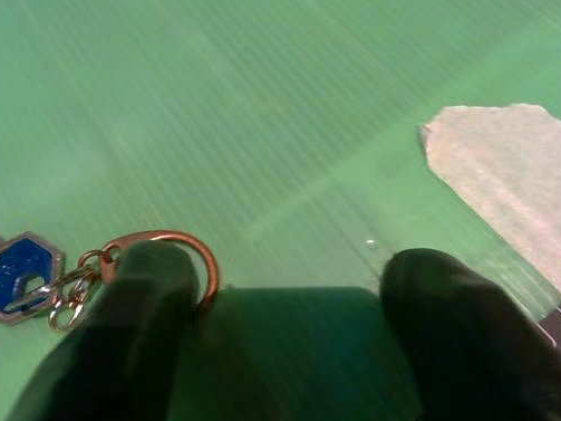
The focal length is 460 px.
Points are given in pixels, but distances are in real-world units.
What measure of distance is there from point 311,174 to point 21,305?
0.277 feet

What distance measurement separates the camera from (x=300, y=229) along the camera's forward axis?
0.12 metres

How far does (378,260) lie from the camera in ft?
0.38

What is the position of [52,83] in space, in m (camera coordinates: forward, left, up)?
(0.151, 0.078, 0.043)

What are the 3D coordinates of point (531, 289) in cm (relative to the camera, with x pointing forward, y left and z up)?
(11.0, -6.0, -1.9)

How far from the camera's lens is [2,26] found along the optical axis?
164 millimetres

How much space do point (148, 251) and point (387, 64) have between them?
91 mm

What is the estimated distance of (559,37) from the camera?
0.14 meters

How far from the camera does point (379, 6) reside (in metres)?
0.15

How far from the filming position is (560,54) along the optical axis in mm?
138

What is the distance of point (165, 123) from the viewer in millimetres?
140

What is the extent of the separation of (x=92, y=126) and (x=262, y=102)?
0.06 metres

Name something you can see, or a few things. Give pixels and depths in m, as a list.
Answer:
- keys (20,273): 0.115 m

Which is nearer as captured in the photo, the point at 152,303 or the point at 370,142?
the point at 152,303

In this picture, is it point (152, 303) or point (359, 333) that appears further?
point (359, 333)

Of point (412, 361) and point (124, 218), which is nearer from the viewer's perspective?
point (412, 361)

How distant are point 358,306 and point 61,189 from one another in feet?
0.31

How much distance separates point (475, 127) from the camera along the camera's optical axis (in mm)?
128
